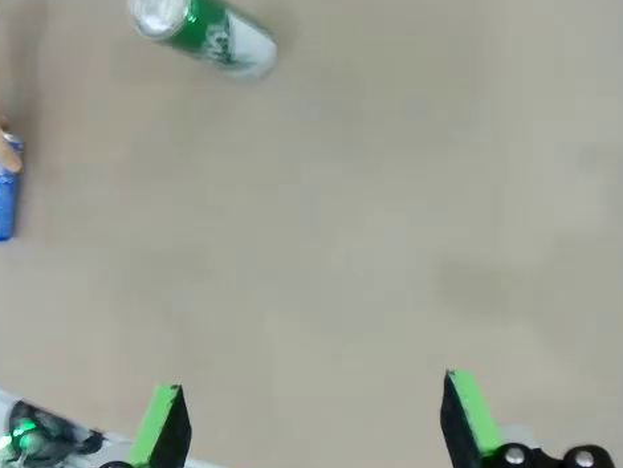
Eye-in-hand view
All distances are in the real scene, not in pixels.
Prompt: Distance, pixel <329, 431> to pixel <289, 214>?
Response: As the crow flies, pixel <329, 431> to pixel <289, 214> is 207 millimeters.

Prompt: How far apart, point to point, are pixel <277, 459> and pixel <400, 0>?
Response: In the real scene, pixel <277, 459> and pixel <400, 0> are separated by 445 millimeters, point to point.

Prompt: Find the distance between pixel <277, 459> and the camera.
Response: Looking through the camera, pixel <277, 459> is about 447 millimeters away.

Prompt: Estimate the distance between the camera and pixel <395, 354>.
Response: The distance between the lens and pixel <395, 354> is 402 millimeters.

